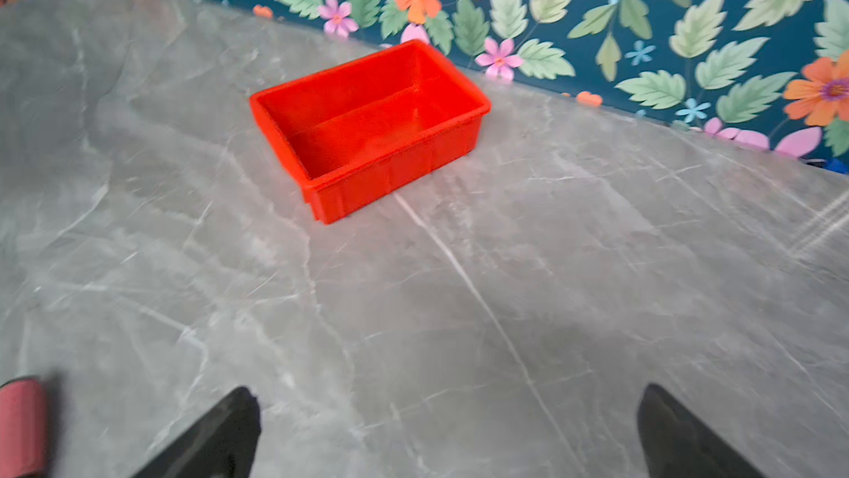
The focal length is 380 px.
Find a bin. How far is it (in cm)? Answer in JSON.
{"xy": [395, 170], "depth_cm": 35.5}
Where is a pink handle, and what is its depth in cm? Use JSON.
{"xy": [18, 433], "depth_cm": 22.6}
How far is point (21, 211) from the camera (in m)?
0.344
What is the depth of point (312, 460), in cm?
24.0
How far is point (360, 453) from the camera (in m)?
0.243
